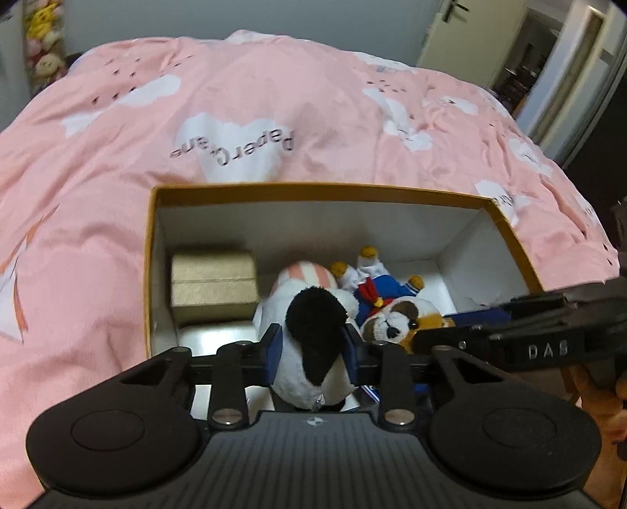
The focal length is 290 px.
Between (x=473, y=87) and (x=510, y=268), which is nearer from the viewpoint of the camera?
(x=510, y=268)

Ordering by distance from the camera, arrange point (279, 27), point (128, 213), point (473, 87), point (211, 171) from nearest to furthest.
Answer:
1. point (128, 213)
2. point (211, 171)
3. point (473, 87)
4. point (279, 27)

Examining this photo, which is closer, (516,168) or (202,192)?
(202,192)

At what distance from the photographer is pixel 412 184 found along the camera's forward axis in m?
0.360

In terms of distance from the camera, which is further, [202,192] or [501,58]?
[501,58]

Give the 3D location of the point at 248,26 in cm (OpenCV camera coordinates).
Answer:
(-38.5, -136.9, 125.6)

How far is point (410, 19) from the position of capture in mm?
1352

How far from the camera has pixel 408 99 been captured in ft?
1.781

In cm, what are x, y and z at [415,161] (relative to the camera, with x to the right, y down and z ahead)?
(14.4, -14.2, 38.2)

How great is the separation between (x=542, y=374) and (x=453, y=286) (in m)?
0.226

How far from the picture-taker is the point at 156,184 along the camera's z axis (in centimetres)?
24.4

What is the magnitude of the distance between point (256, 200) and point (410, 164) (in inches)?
10.97

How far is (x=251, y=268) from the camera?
200 mm

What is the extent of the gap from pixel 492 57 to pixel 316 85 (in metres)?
2.273

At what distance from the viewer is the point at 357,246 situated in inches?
10.25

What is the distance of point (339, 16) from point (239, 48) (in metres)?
1.479

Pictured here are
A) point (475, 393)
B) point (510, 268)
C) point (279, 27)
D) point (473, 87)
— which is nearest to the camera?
point (475, 393)

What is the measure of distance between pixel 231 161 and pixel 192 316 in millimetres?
209

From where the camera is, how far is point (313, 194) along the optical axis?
0.188m

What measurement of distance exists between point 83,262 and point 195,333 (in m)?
0.104

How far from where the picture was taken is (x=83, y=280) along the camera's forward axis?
16.0 cm

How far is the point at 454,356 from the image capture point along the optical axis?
0.283 ft

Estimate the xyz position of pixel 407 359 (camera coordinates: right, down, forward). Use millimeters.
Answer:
(31, 33, 92)
